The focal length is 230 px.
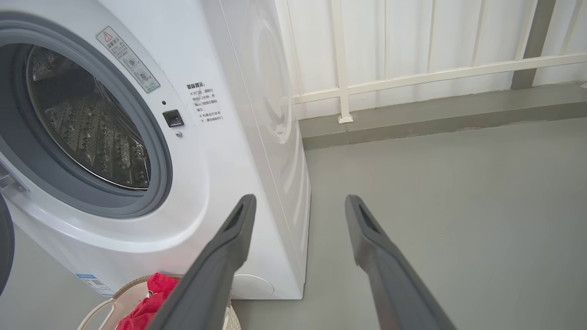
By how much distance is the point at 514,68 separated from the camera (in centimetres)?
102.5

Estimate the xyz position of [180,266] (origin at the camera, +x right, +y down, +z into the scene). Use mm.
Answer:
(-250, 183, 495)

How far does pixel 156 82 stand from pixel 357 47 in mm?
1110

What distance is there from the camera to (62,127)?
56.7 centimetres

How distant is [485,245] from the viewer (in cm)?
58.0

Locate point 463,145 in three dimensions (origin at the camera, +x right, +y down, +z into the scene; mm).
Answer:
(754, -170, 975)

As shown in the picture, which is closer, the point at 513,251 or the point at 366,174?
the point at 513,251

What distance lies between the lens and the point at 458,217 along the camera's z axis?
0.673 meters

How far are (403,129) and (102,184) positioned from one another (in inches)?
46.58

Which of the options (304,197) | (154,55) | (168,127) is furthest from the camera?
(304,197)

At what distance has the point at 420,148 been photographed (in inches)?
40.61

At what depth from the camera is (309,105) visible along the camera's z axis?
1.322 metres

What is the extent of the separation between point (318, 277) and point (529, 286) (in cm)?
48.2

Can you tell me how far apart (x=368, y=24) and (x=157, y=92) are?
112.6 centimetres

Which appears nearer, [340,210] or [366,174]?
[340,210]

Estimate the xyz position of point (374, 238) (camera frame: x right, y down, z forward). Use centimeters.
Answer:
(3.0, 2.0, 8.3)

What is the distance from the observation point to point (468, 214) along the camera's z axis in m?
0.673

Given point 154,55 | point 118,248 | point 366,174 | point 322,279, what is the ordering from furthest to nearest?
1. point 366,174
2. point 322,279
3. point 118,248
4. point 154,55

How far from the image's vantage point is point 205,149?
1.040 feet

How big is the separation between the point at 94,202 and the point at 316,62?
112.7 centimetres

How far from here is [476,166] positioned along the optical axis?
0.847 metres

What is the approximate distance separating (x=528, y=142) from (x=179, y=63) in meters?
1.281

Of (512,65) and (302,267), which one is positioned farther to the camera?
(512,65)
